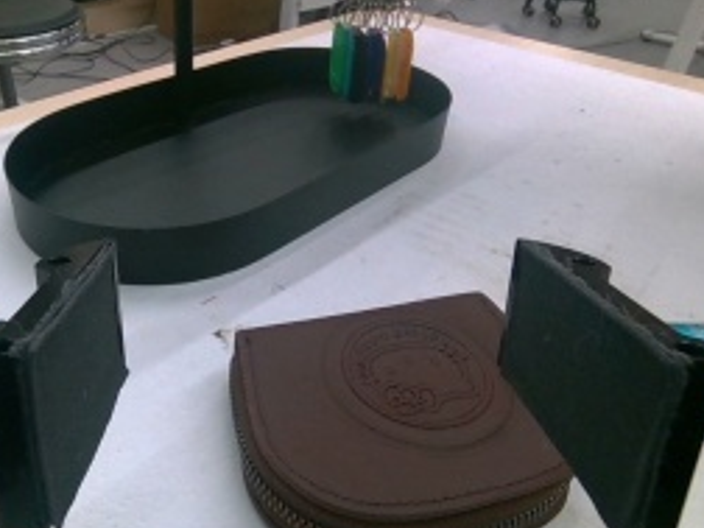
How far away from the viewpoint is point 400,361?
0.203 m

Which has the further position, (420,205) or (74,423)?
(420,205)

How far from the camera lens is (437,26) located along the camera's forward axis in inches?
26.02

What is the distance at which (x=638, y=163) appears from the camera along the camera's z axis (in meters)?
0.420

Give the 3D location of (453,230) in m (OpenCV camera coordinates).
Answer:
(0.051, -0.017, 0.327)

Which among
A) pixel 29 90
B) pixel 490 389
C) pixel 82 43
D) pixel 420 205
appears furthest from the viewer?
pixel 82 43

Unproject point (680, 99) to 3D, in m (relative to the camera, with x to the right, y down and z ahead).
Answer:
(0.259, -0.132, 0.529)

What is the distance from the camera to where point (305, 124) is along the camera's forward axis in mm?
420

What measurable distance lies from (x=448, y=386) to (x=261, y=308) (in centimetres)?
9.3

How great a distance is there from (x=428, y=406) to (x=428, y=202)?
0.177 metres

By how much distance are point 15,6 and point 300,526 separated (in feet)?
3.916

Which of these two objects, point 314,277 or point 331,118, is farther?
point 331,118

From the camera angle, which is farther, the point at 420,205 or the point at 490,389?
the point at 420,205

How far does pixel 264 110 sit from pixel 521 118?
187 millimetres

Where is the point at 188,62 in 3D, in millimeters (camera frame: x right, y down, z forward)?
(-103, -127, 373)

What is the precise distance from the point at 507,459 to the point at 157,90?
1.006 feet

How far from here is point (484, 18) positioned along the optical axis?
10.325ft

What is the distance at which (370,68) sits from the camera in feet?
1.339

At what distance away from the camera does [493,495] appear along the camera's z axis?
0.168m

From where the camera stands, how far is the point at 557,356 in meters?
0.097

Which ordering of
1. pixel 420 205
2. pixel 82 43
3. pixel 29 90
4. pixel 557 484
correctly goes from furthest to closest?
1. pixel 82 43
2. pixel 29 90
3. pixel 420 205
4. pixel 557 484

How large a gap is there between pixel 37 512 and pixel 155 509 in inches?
4.48

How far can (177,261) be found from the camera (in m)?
0.257
